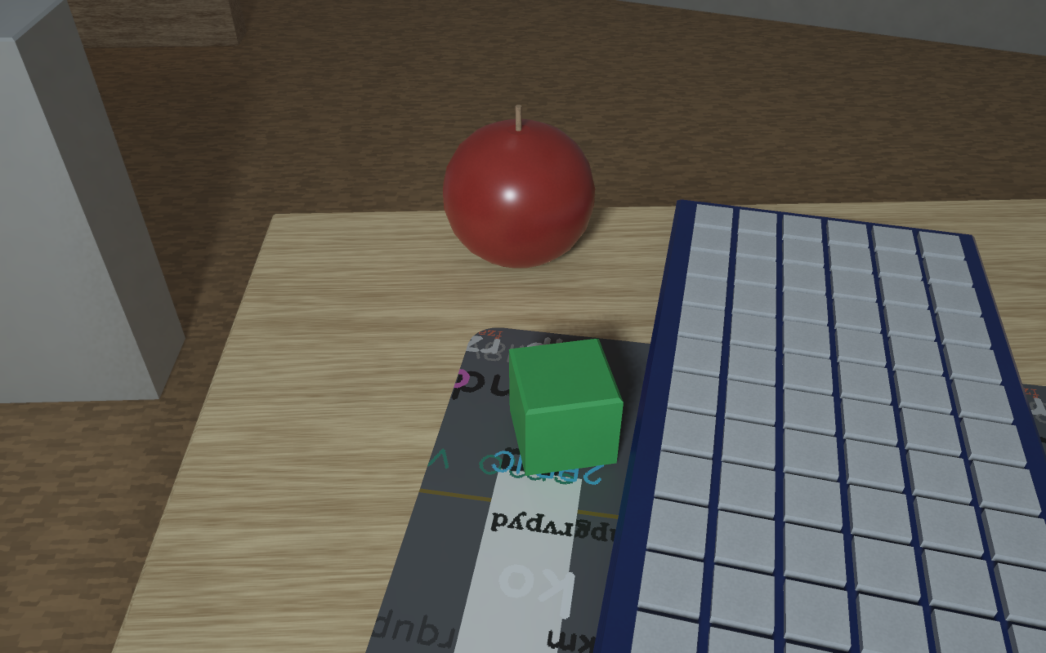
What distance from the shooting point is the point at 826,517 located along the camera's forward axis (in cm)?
23.8

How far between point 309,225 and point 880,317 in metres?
0.255

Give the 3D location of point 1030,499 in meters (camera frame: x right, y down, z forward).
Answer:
(0.151, 0.052, 0.242)

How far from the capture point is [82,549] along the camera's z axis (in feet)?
4.025

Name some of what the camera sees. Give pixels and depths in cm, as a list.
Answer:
- cube (564,406): 25.3 cm

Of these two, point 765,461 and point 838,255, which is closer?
point 765,461

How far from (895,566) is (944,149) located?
2.290 metres

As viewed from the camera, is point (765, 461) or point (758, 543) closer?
point (758, 543)

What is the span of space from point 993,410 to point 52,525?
1355mm

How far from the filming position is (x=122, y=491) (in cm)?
131.1

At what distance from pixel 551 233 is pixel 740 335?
8.6cm

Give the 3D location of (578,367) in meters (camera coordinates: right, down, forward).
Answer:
(0.018, 0.013, 0.266)

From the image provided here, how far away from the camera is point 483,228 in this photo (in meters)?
0.330

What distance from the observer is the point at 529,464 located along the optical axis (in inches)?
10.49

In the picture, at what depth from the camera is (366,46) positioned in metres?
2.762

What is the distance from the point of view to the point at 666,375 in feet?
0.945

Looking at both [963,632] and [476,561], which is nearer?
[963,632]

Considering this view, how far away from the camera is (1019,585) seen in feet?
0.723
